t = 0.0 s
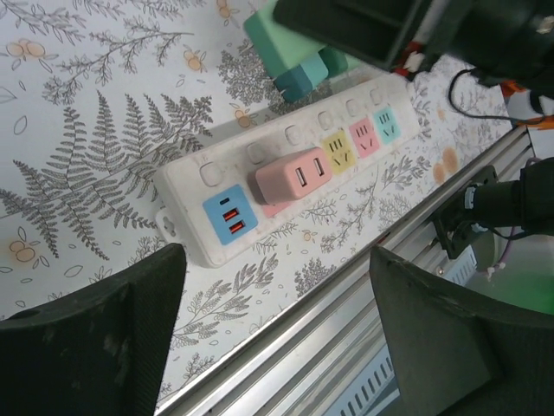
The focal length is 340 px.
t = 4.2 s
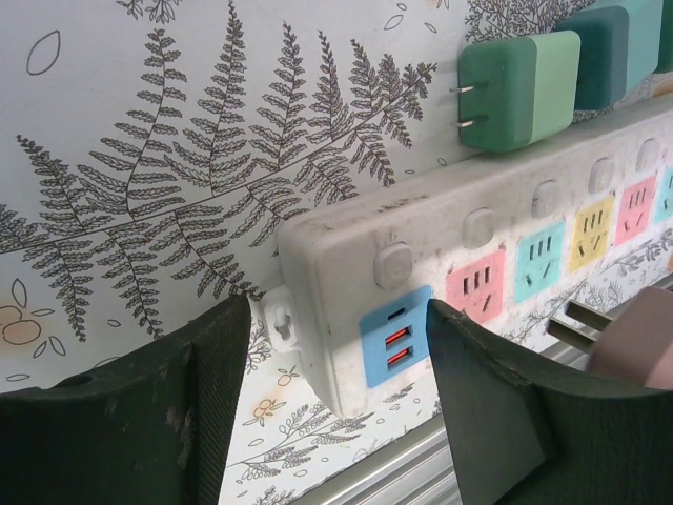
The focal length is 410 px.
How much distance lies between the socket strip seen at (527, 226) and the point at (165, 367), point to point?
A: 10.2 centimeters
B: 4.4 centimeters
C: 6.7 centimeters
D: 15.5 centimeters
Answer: D
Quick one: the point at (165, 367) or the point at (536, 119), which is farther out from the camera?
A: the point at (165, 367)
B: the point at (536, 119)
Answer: B
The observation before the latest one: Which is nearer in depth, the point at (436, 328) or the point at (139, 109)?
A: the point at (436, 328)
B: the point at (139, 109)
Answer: A
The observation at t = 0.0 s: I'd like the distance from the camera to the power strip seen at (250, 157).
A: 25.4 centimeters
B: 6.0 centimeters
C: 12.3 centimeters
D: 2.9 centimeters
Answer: A
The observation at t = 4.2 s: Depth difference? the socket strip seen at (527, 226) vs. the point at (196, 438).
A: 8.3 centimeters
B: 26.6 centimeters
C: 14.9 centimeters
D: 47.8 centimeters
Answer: A
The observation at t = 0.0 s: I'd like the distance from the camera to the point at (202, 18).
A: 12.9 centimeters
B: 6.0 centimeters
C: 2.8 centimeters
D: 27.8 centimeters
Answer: D
